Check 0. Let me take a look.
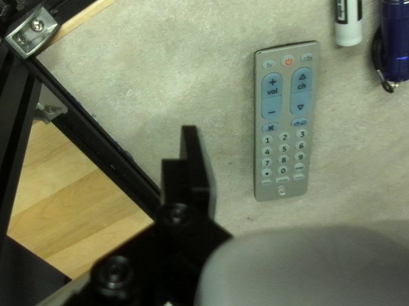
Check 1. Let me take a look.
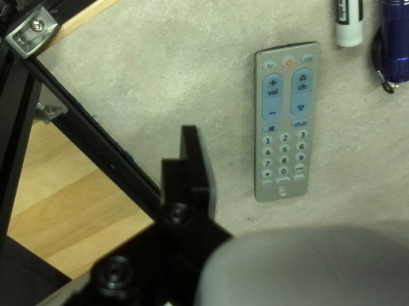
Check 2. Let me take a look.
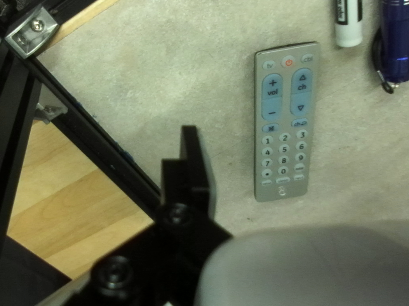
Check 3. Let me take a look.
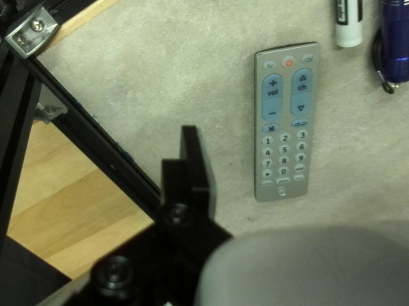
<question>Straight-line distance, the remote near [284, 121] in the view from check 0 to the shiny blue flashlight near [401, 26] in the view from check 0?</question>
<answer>The distance is about 0.104 m.</answer>
